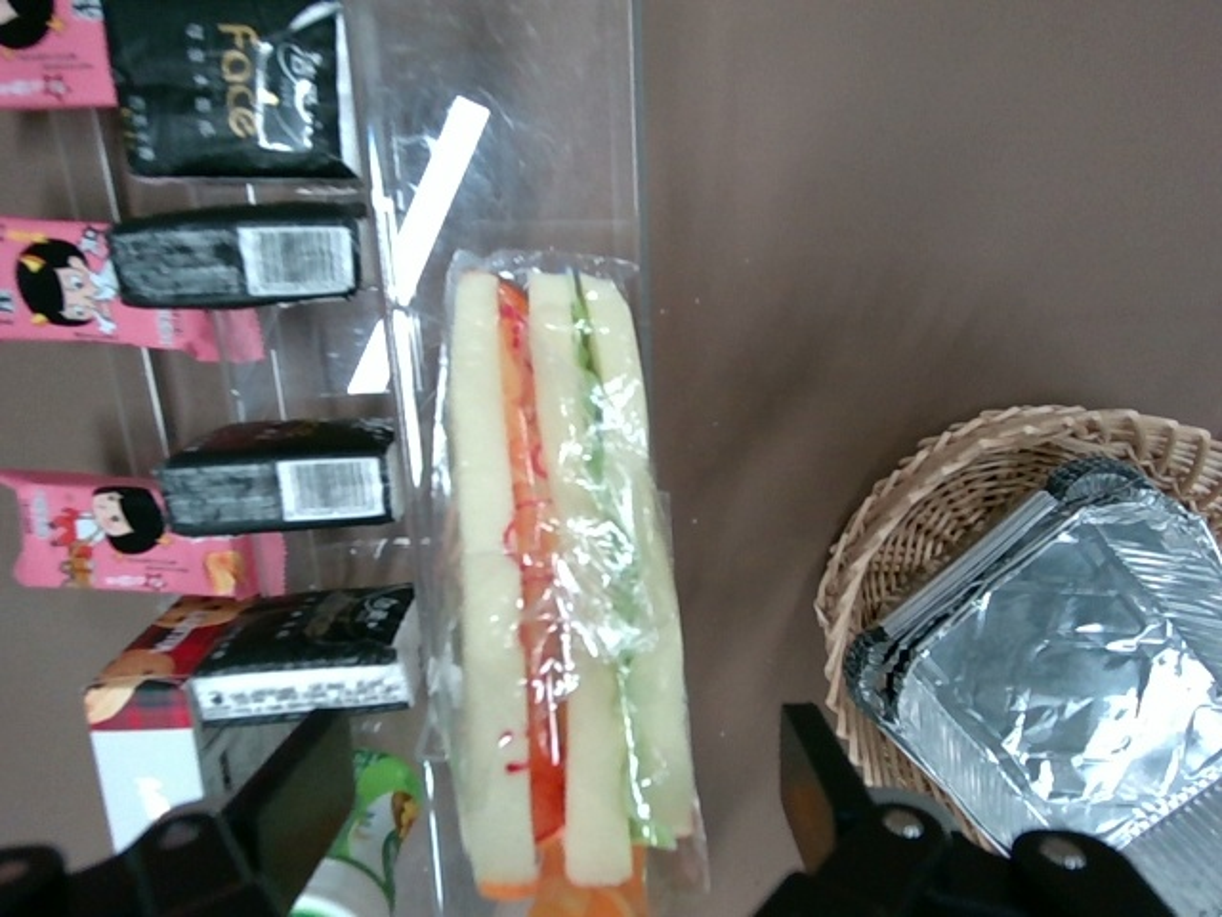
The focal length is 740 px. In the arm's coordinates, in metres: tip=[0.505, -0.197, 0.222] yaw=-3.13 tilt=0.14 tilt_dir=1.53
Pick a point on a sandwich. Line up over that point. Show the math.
Sandwich: pixel (558, 591)
Where the gripper would land: (573, 712)
Offset right in the image: about -0.003 m
Offset up in the image: about 0.024 m
Image right, in the arm's axes = (cos(yaw), sin(yaw)) = (cos(-3.13), sin(-3.13)) = (-1.000, -0.012)
Image up, in the arm's axes = (-sin(yaw), cos(yaw)) = (0.012, -1.000)
Move = offset right * image right + offset up * image up = -0.003 * (-1.000, -0.012) + 0.024 * (0.012, -1.000) = (0.003, -0.024) m
Target = tip + move = (0.505, -0.197) + (0.003, -0.024) = (0.508, -0.221) m
Distance to move = sqrt(0.003^2 + (-0.024)^2) = 0.024 m
Lined up before the move (within 0.02 m)? 0.024 >= 0.02, so no
